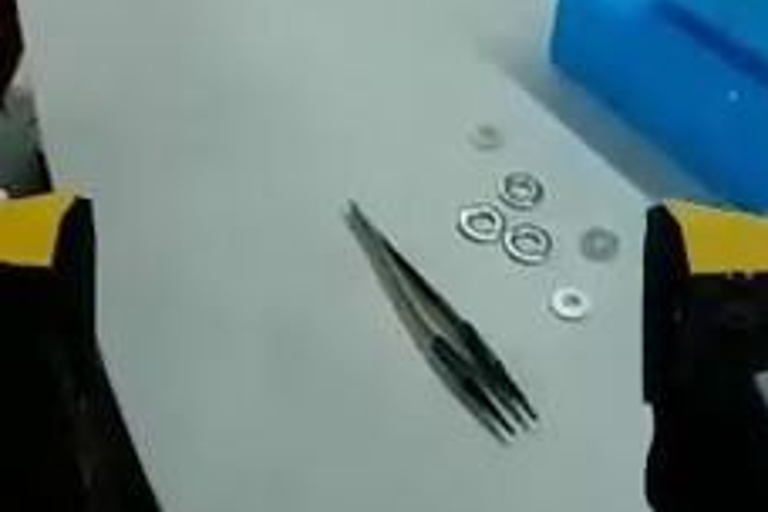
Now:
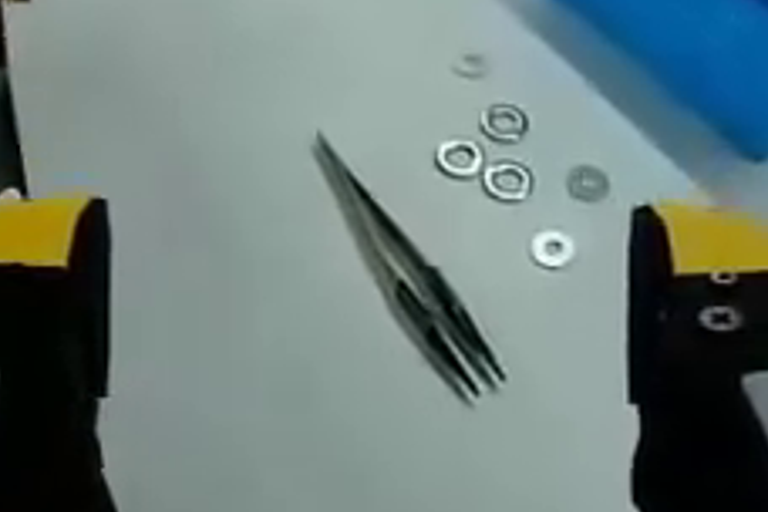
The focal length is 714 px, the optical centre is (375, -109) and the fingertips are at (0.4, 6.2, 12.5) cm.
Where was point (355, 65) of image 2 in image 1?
[374, 137]
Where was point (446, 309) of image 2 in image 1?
[481, 360]
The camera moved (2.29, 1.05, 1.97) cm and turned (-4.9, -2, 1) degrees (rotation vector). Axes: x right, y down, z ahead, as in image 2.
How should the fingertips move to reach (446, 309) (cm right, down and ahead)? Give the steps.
Same point in image 1: (481, 360)
Lens distortion: too large to triangulate
Depth ~ 20.3 cm
Right of the camera ~ 2.3 cm
Down from the camera ~ 13.6 cm
From the fingertips = (right, down, depth) - fingertips = (2.3, 13.6, 20.3) - (0.4, 6.2, 12.5) = (1.9, 7.4, 7.8) cm
Would the fingertips close on that exact spot? no
